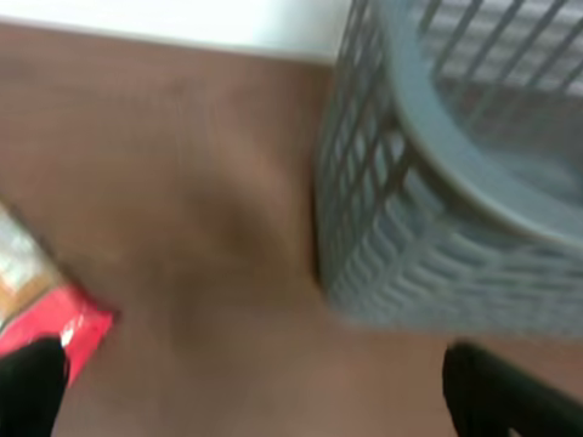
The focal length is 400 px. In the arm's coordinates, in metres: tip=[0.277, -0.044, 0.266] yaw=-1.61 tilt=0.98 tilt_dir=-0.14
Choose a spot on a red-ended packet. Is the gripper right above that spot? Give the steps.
Red-ended packet: pixel (16, 302)
Where the gripper would land: (202, 416)
Offset right in the image ≈ -0.159 m
Offset up in the image ≈ 0.079 m
Image right, in the arm's axes = (cos(yaw), sin(yaw)) = (cos(-1.61), sin(-1.61)) = (-0.039, -0.999)
Image up, in the arm's axes = (-sin(yaw), cos(yaw)) = (0.999, -0.039)
Move = offset right × image right + offset up × image up = -0.159 × (-0.039, -0.999) + 0.079 × (0.999, -0.039) = (0.085, 0.156) m
Goal = tip + move = (0.277, -0.044) + (0.085, 0.156) = (0.362, 0.112) m
Length of the move = √(0.085² + 0.156²) = 0.178 m
Lined up (within 0.02 m)? 0.178 ≥ 0.02, so no
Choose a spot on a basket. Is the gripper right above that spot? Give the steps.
Basket: pixel (477, 162)
Where the gripper would land: (202, 416)
Offset right in the image ≈ 0.078 m
Offset up in the image ≈ 0.068 m
Image right, in the arm's axes = (cos(yaw), sin(yaw)) = (cos(-1.61), sin(-1.61)) = (-0.039, -0.999)
Image up, in the arm's axes = (-sin(yaw), cos(yaw)) = (0.999, -0.039)
Move = offset right × image right + offset up × image up = 0.078 × (-0.039, -0.999) + 0.068 × (0.999, -0.039) = (0.065, -0.081) m
Goal = tip + move = (0.277, -0.044) + (0.065, -0.081) = (0.342, -0.125) m
Length of the move = √(0.065² + (-0.081)²) = 0.104 m
Lined up (within 0.02 m)? 0.104 ≥ 0.02, so no
